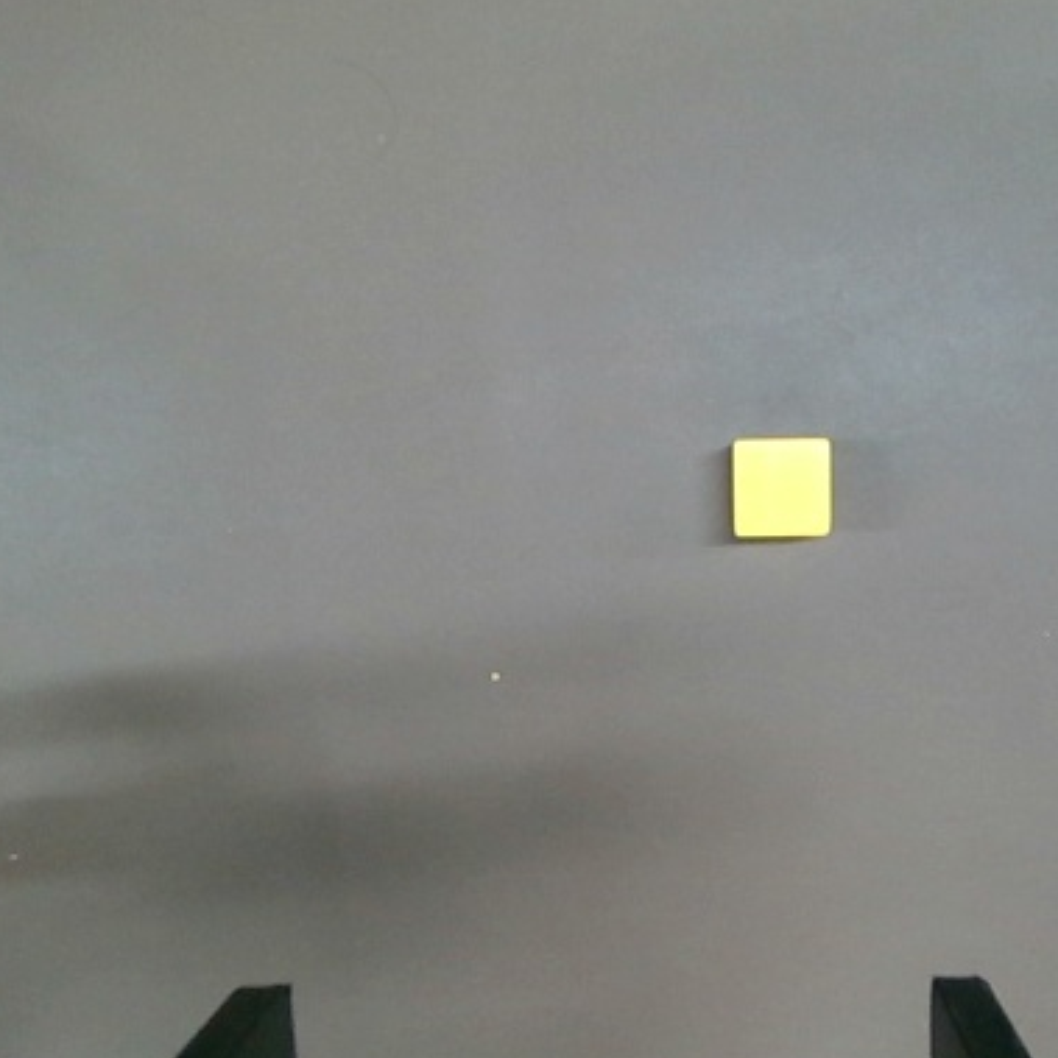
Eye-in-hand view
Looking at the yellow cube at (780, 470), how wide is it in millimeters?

50 mm.

